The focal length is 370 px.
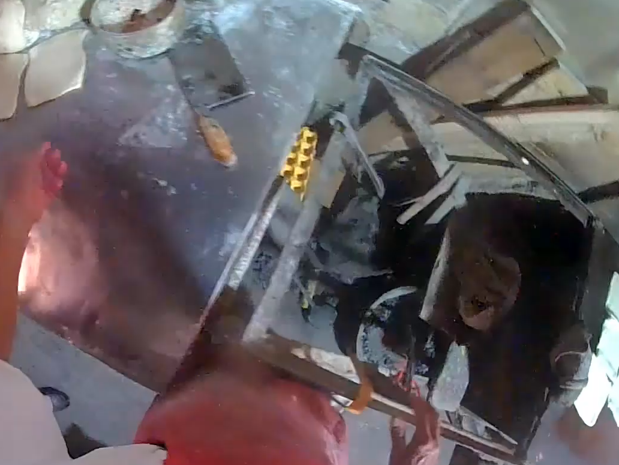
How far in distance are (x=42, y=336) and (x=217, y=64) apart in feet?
3.46

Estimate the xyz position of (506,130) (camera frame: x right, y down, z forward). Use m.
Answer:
(0.427, -0.224, 0.682)

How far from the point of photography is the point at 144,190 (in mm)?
533

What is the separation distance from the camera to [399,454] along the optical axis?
0.46m

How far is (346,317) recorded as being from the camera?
1.23 metres

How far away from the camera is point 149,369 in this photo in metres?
0.51

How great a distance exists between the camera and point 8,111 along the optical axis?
500mm

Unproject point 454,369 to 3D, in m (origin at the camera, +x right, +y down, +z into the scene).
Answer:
(0.460, 0.383, 1.005)

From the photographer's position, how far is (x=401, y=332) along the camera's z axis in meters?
1.21

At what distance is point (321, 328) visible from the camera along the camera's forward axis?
3.994ft

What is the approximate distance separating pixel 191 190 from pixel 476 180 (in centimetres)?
69.5

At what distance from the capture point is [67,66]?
0.53 metres

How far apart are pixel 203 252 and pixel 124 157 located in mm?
206

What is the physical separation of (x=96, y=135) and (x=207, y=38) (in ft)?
0.86

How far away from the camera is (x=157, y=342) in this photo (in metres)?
0.51

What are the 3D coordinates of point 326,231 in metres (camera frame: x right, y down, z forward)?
(0.056, -0.003, 1.231)
